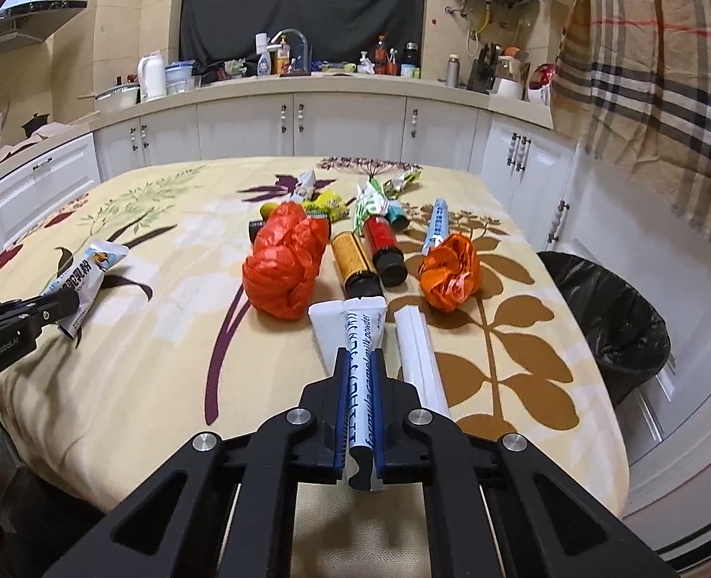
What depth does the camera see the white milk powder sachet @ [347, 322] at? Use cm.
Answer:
13.8 cm
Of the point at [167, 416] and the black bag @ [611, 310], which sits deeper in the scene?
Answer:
the black bag @ [611, 310]
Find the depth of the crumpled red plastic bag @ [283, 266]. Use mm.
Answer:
168 mm
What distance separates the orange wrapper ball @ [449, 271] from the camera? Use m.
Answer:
0.185 m
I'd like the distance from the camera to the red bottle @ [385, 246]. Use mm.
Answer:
215 mm
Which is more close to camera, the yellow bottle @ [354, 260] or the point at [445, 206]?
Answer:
the yellow bottle @ [354, 260]
